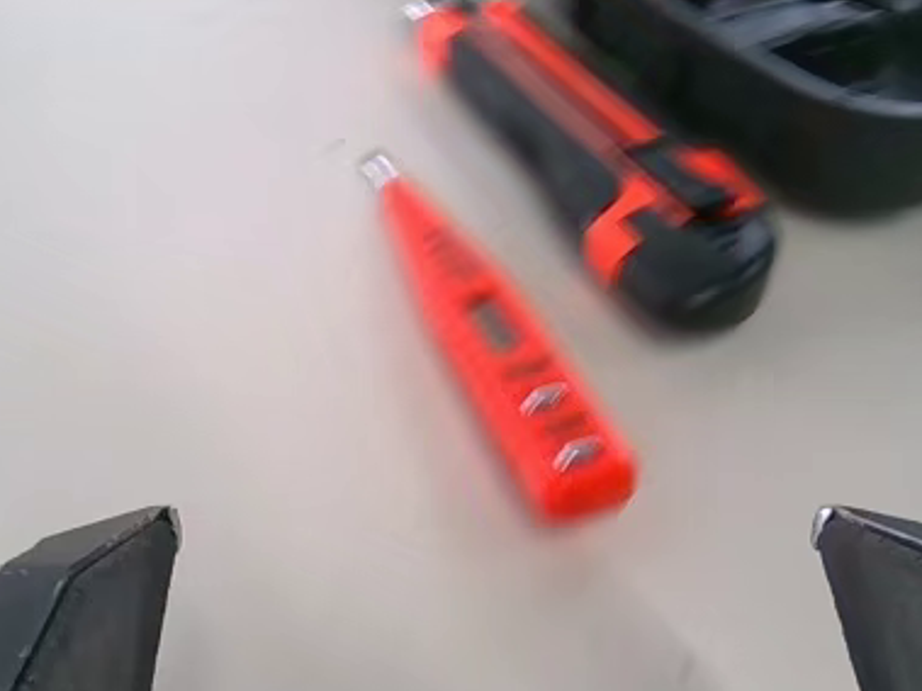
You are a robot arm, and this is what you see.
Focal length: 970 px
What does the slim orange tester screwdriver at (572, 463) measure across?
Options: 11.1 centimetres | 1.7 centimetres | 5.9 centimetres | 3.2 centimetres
1.7 centimetres

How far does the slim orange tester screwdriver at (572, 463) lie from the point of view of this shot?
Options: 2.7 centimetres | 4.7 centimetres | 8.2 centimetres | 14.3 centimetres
14.3 centimetres

